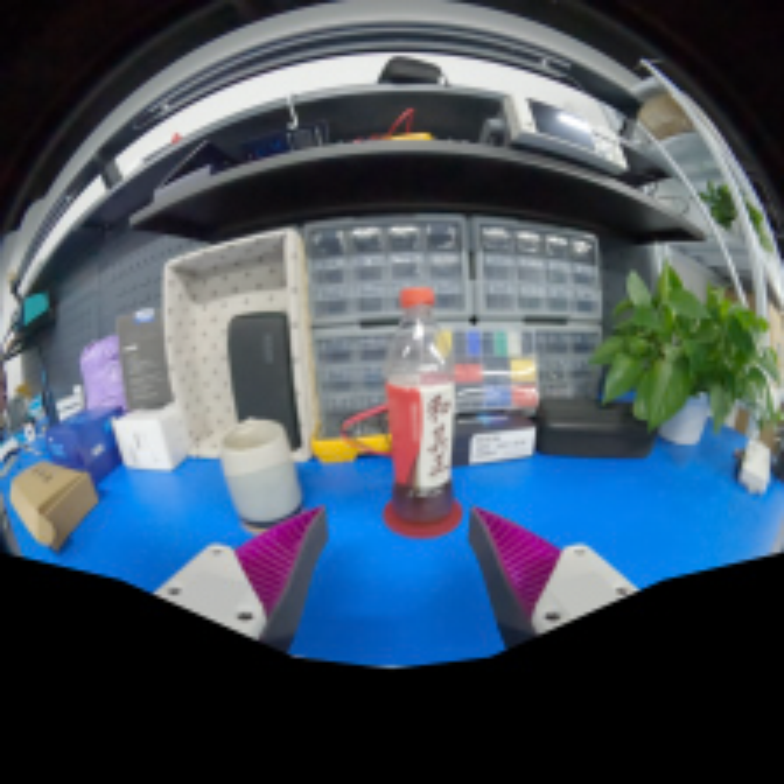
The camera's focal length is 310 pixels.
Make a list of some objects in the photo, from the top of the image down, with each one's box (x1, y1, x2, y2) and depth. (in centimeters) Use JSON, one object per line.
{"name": "clear plastic drawer cabinet", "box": [304, 214, 472, 326], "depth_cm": 47.6}
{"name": "clear plastic drawer cabinet", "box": [469, 217, 602, 322], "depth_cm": 47.7}
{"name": "white box", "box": [161, 228, 318, 462], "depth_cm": 45.9}
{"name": "plastic bottle", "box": [385, 287, 462, 536], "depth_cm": 25.0}
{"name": "black rectangular case", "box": [228, 312, 301, 452], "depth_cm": 41.0}
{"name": "black rectangular case", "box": [536, 399, 654, 458], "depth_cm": 37.5}
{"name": "white box", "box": [112, 406, 189, 469], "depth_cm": 38.5}
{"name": "white ceramic cup", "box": [220, 420, 301, 525], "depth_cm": 26.2}

